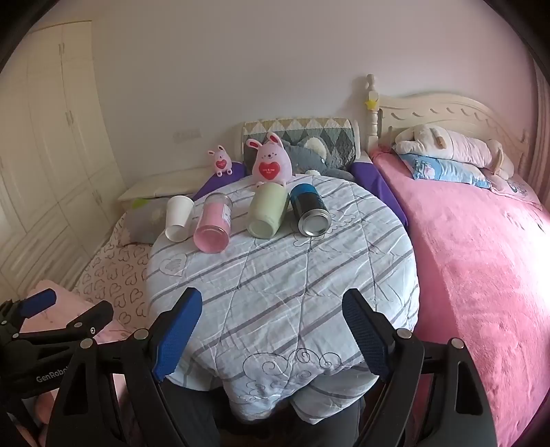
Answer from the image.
Q1. What is the distance between the spot at (397,134) and the spot at (146,84), measured point to point, in inches? Answer in JSON.
A1. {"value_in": 74.6}

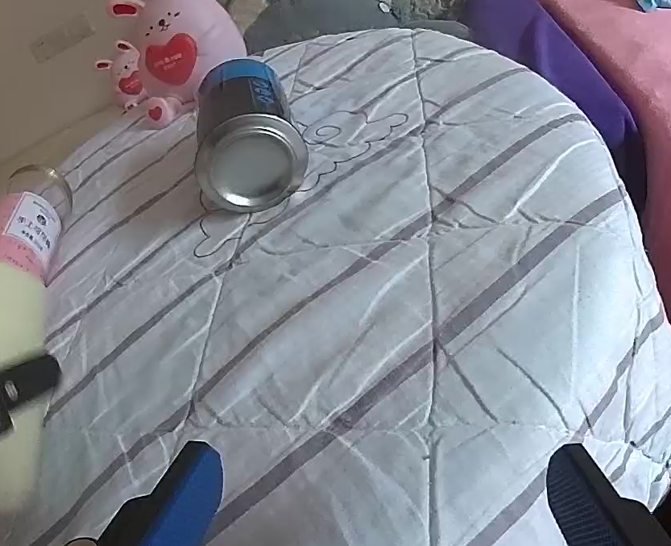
Q2. What is the distance between the spot at (81,518) and the spot at (508,476), measured point to point, in inches? Answer in JSON.
A2. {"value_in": 7.3}

